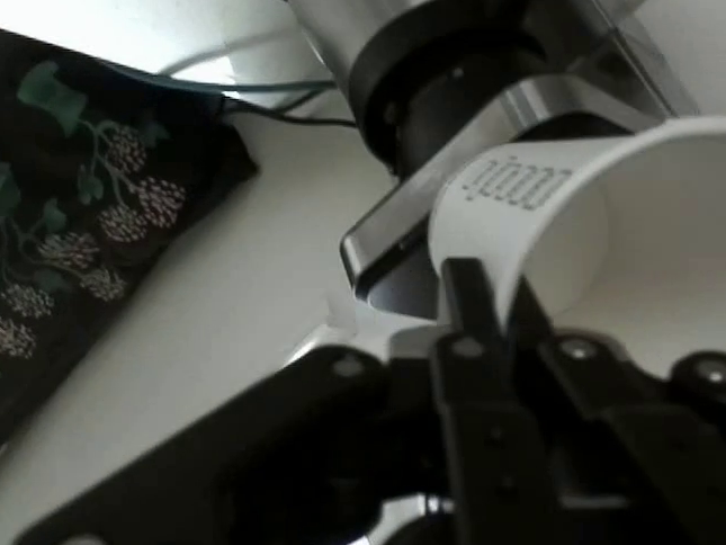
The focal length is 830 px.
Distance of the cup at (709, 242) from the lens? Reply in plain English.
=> Seen from the camera, the cup at (709, 242) lies at a depth of 0.206 metres.
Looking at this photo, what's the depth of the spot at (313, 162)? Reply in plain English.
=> The spot at (313, 162) lies at roughly 0.975 metres from the camera.
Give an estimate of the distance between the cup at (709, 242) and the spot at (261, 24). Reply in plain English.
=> The 3D distance between the cup at (709, 242) and the spot at (261, 24) comes to 0.574 metres.
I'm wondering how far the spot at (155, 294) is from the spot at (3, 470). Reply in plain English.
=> A string stretched from the spot at (3, 470) to the spot at (155, 294) would measure 0.614 metres.
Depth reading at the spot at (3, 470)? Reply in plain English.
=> The spot at (3, 470) sits 1.560 metres from the camera.
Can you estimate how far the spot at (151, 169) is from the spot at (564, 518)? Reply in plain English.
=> From the spot at (564, 518) to the spot at (151, 169) it is 1.039 metres.
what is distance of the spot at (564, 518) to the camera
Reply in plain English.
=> The spot at (564, 518) lies at roughly 0.087 metres from the camera.
